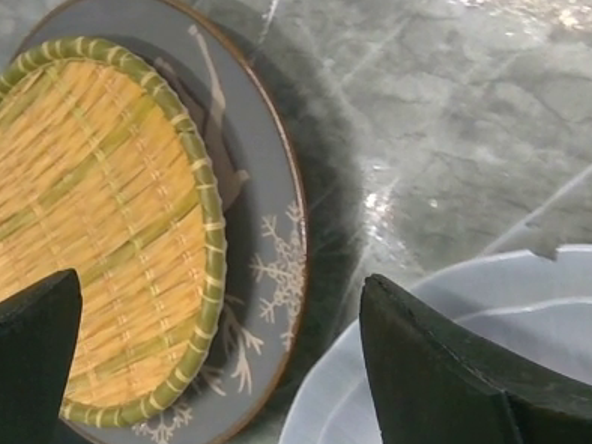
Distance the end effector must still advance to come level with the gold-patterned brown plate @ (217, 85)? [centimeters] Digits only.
10.8

